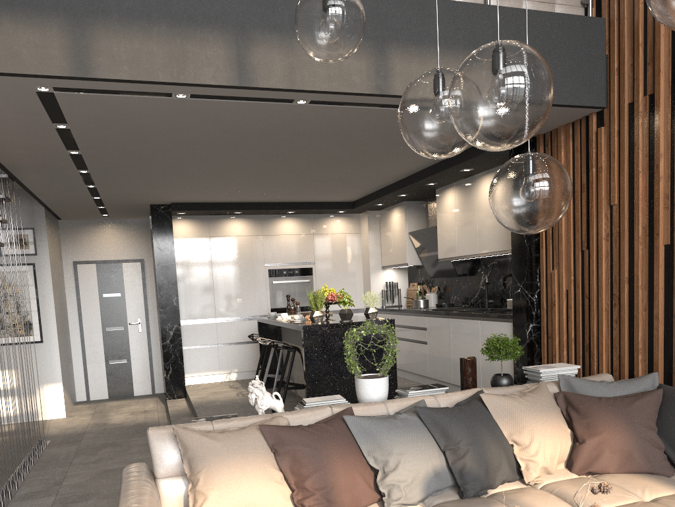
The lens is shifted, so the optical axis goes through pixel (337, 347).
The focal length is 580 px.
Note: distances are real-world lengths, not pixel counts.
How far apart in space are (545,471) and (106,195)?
5569 millimetres

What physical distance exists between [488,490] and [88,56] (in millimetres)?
3108

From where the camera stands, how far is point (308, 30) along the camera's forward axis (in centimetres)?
145

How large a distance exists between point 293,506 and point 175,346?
17.2 feet

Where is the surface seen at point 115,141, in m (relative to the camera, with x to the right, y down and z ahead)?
(-1.67, -1.54, 4.32)

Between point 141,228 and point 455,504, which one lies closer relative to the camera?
point 455,504

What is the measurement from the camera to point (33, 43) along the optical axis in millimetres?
2961

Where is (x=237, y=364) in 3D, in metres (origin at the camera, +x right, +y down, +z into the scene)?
(-1.41, 0.24, 8.17)

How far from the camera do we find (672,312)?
3.75m

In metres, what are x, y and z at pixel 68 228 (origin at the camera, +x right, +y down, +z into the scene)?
(-3.87, -1.71, 8.32)

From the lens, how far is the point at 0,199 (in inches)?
201

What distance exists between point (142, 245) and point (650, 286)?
23.0 ft

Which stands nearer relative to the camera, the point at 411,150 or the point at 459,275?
the point at 411,150

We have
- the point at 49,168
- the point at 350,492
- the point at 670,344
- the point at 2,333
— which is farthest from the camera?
the point at 2,333

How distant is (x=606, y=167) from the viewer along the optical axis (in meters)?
4.16

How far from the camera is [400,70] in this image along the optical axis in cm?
360

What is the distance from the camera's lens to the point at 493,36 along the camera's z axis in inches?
149

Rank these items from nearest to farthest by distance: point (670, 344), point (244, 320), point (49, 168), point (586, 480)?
point (586, 480) → point (670, 344) → point (49, 168) → point (244, 320)

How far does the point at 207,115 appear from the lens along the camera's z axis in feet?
12.5

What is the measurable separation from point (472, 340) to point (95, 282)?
5648 millimetres

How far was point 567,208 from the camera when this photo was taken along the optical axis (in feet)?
5.53

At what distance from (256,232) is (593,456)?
19.6 ft

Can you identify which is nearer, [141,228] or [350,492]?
[350,492]
